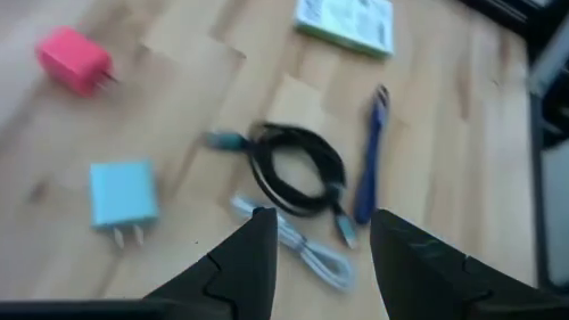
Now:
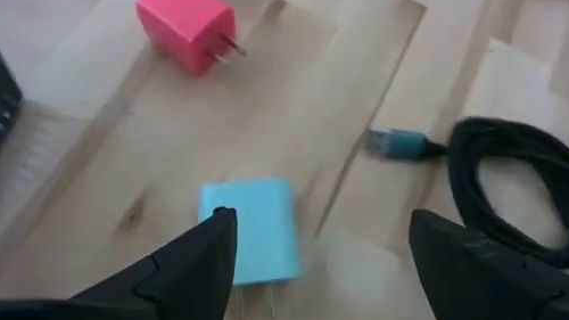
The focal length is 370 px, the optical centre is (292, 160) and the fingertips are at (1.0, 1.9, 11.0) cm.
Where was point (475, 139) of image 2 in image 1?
[269, 135]
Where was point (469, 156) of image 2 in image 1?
[265, 145]
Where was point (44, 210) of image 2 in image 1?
out of view
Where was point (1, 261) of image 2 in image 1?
out of view
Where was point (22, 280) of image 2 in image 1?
out of view
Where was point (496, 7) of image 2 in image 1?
[290, 56]
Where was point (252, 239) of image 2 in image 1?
[125, 195]
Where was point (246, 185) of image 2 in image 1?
[121, 164]
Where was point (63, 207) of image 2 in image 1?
out of view
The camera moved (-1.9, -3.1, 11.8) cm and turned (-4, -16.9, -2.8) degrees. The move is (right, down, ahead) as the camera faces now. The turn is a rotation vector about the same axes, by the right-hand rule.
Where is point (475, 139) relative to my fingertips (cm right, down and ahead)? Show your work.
Same point in image 1: (269, 135)
Lens distortion: small
Without the rotation = (269, 135) rotated by (4, 16.9, 2.8) degrees = (382, 109)
Parallax in x = 382 − 475 = -93 px
Pixels from centre = 382 − 292 = 90 px
Depth = (focal length × move right − pixels from centre × move ahead) ÷ parallax = (370 × (-1.9) − 90 × 11.8) ÷ (-93) = (-703 − 1062) ÷ (-93) = -1765 ÷ (-93) = 19.0 cm
Right of the camera = (x − centre x) × depth ÷ focal length = (475 − 292) × 19.0 ÷ 370 = 9.4 cm
Down from the camera = (y − centre y) × depth ÷ focal length = (139 − 160) × 19.0 ÷ 370 = -1.1 cm
From the fingertips = (right, down, depth) − fingertips = (9.4, -1.1, 19.0) − (1.0, 1.9, 11.0) = (8.4, -3.0, 8.0) cm
Is that point where the fingertips would close? no
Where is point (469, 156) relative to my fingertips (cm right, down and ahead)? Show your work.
Same point in image 1: (265, 145)
Lens distortion: small
Without the rotation = (265, 145) rotated by (4, 16.9, 2.8) degrees = (377, 120)
Parallax in x = 377 − 469 = -92 px
Pixels from centre = 377 − 292 = 85 px
Depth = (focal length × move right − pixels from centre × move ahead) ÷ parallax = (370 × (-1.9) − 85 × 11.8) ÷ (-92) = (-703 − 1003) ÷ (-92) = -1706 ÷ (-92) = 18.5 cm
Right of the camera = (x − centre x) × depth ÷ focal length = (469 − 292) × 18.5 ÷ 370 = 8.8 cm
Down from the camera = (y − centre y) × depth ÷ focal length = (156 − 160) × 18.5 ÷ 370 = -0.2 cm
From the fingertips = (right, down, depth) − fingertips = (8.8, -0.2, 18.5) − (1.0, 1.9, 11.0) = (7.8, -2.1, 7.5) cm
Is that point where the fingertips would close? no
